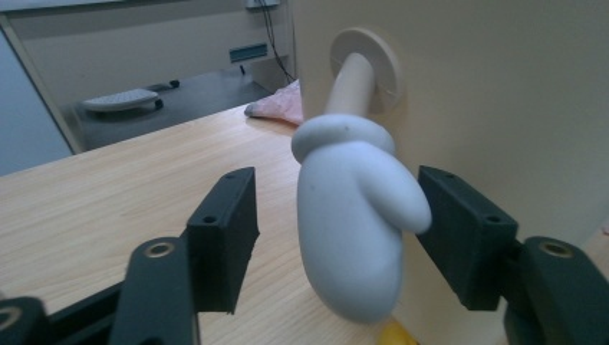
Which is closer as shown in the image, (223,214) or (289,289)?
(223,214)

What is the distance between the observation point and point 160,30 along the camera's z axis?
1347mm

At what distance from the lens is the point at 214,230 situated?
0.069 metres

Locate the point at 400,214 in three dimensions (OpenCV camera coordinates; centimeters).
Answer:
(2.5, 1.1, 8.1)

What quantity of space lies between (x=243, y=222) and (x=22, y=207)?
16.96 inches

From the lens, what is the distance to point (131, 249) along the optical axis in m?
0.316

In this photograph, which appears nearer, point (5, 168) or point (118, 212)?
point (118, 212)

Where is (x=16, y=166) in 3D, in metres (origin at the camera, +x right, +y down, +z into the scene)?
(-1.194, -0.026, 1.277)

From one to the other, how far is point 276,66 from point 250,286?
180.4 centimetres

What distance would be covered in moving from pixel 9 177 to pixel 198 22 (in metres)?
1.214

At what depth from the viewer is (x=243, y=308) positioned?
10.37 inches

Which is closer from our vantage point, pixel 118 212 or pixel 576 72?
pixel 576 72

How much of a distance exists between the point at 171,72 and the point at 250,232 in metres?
1.589

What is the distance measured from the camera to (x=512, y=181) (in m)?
0.102

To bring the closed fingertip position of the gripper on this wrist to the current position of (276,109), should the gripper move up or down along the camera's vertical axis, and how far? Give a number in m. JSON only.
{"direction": "up", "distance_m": 0.111}

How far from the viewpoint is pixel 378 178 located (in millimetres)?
83

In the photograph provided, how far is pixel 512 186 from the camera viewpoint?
0.103 metres

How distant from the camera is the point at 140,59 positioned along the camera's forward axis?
1.368 m

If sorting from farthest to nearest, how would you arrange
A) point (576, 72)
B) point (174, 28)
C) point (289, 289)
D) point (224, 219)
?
point (174, 28) → point (289, 289) → point (576, 72) → point (224, 219)

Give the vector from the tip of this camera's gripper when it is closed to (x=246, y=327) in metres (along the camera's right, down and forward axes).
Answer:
(-0.057, 0.117, 0.136)

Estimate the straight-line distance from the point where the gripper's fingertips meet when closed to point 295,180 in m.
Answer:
0.288

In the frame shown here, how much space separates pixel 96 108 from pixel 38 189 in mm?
1722

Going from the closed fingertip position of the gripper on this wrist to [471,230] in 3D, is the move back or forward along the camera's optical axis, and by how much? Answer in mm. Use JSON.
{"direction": "back", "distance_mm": 41}

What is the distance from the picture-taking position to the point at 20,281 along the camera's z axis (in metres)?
0.288

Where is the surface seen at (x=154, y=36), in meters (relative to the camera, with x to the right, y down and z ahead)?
(-0.658, -0.591, 1.347)

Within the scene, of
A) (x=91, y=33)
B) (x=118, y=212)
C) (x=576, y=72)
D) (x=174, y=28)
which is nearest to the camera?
(x=576, y=72)

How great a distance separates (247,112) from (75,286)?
349mm
